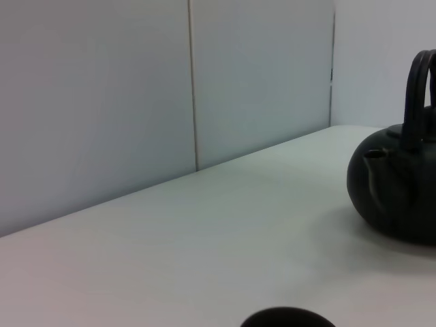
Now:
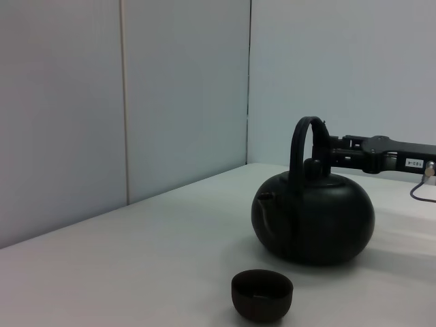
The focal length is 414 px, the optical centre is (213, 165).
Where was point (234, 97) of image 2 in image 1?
[316, 49]
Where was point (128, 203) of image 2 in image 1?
[197, 169]
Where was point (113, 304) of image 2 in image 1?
[178, 285]
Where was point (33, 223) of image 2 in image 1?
[96, 190]
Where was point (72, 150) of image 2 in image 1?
[134, 109]
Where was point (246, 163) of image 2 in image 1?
[329, 125]
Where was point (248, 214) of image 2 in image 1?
[341, 182]
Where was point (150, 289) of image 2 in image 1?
[223, 269]
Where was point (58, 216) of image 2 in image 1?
[122, 183]
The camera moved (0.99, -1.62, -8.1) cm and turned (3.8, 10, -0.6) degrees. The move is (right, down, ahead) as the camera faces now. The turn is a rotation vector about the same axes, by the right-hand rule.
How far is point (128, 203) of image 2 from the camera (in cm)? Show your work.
Same point in image 1: (197, 169)
Lens distortion: small
With the camera's turn undone = (197, 169) rotated by (-3.8, -10, 0.6) degrees = (123, 196)
Parallax in y = 196 - 203 = -7 px, too small to triangulate
Estimated depth ≈ 64.5 cm
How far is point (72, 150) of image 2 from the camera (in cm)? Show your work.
Same point in image 1: (134, 109)
Lens distortion: small
With the camera's turn undone = (134, 109) rotated by (-3.8, -10, 0.6) degrees = (57, 133)
Parallax in y = 133 - 150 = -17 px
Pixels from centre = 133 - 165 = -32 px
Depth = (focal length · move down - pixels from centre · move ahead) / parallax = (414 · (-1.62) - (-32) · (-8.1)) / (-17) = (-670.68 - 259.2) / (-17) = -929.88 / (-17) = 54.7 cm
